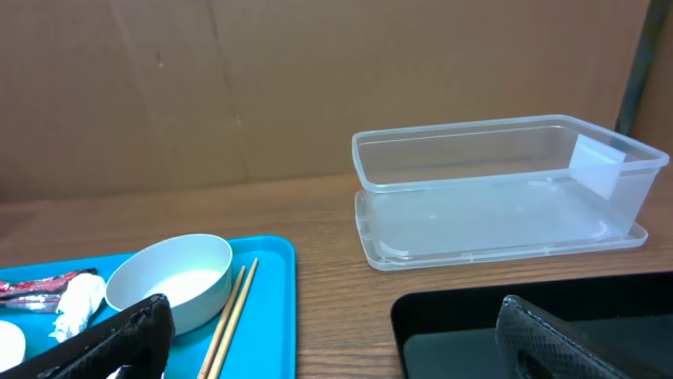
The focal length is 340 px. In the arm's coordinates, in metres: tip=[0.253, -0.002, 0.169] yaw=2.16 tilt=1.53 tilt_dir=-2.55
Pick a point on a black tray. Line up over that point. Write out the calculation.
Black tray: pixel (617, 306)
Where the gripper would land: below the image
Error right in the image: about 0.233 m
Error up in the image: about 0.149 m
Image right, in the arm's axes = (cos(yaw), sin(yaw)) = (cos(2.16), sin(2.16)) = (-0.556, 0.831)
Image up, in the arm's axes = (-sin(yaw), cos(yaw)) = (-0.831, -0.556)
Move = error right * image right + error up * image up = 0.233 * (-0.556, 0.831) + 0.149 * (-0.831, -0.556) = (-0.253, 0.111) m
New position = tip + move = (0.253, -0.002) + (-0.253, 0.111) = (0.000, 0.109) m
Length of the move = sqrt((-0.253)^2 + 0.111^2) = 0.276 m
Lined up before moving (within 0.02 m)? 0.276 >= 0.02, so no
